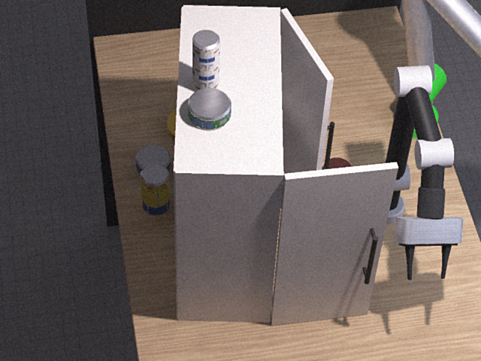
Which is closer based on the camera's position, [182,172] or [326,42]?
[182,172]

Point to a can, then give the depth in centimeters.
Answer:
(205, 59), 237.2 centimeters

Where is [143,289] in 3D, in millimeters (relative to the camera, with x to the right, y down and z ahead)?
(-221, 246, 2798)

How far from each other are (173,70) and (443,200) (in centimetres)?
94.9

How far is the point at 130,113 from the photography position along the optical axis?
3118mm

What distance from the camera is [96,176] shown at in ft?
13.39

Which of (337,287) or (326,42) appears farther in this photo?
(326,42)

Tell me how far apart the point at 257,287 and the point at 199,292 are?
4.95 inches

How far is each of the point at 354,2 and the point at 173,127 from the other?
2.149 feet

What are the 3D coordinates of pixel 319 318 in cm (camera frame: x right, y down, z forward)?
(17.5, 30.8, 275.4)

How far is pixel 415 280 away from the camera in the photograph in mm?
2834

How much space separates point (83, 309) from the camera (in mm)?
3764

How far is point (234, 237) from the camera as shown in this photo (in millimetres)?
2495

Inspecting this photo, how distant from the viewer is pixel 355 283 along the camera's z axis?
265.9 centimetres

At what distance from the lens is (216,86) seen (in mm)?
2451

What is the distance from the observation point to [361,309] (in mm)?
2750

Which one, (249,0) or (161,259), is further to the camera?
(249,0)

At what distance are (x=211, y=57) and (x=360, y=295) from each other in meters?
0.67
